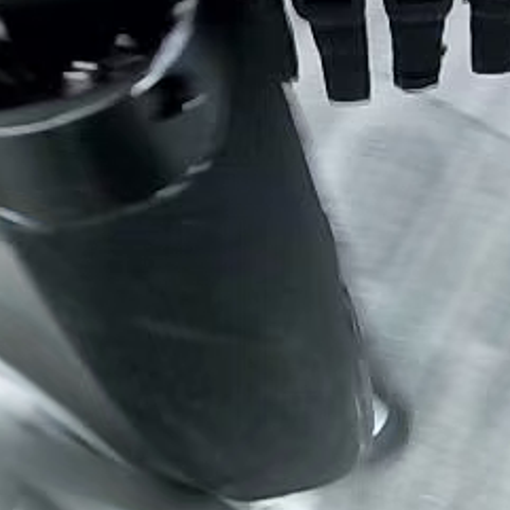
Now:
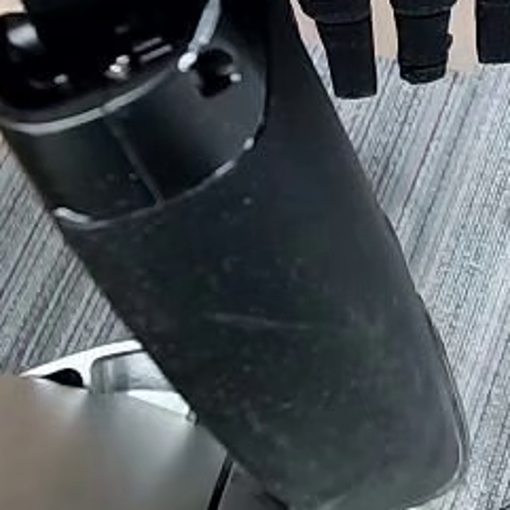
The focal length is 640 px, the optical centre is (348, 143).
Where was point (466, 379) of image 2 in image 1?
hidden
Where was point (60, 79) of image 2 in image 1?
on the gripper
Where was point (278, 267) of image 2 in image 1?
on the gripper
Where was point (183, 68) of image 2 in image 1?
moved
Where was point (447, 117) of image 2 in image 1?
hidden
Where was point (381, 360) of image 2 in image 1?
on the gripper
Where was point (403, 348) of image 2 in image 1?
on the gripper
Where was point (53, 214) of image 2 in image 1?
on the gripper
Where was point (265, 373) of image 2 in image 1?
on the gripper
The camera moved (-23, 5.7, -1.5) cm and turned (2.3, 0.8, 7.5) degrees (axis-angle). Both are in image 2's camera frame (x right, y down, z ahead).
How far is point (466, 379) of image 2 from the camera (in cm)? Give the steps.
Same point in image 1: hidden, so can't triangulate
Estimated depth ≈ 59.4 cm
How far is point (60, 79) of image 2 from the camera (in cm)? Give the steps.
Same point in image 1: it moves with the camera, so can't triangulate
Estimated depth ≈ 6.9 cm
